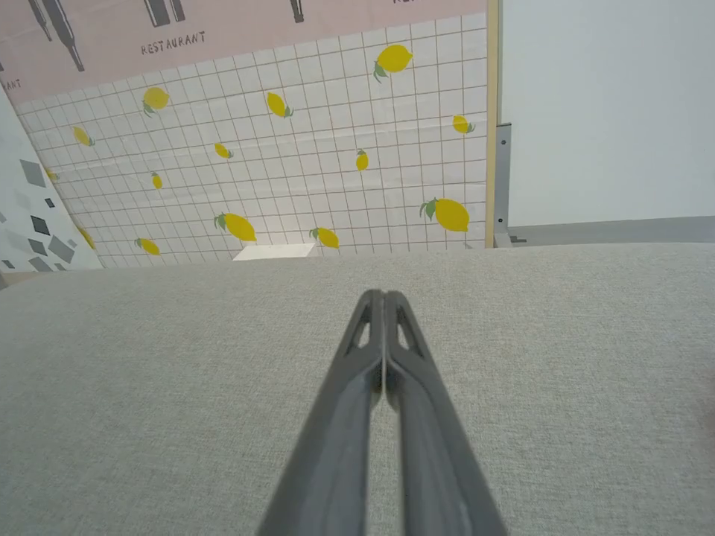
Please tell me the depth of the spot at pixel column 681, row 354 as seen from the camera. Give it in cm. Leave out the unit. 23.9
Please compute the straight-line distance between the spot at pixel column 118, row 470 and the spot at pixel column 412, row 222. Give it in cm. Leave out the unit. 77.8
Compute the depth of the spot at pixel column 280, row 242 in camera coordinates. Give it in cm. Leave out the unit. 103.9
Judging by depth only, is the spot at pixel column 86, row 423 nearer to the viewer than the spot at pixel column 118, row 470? no
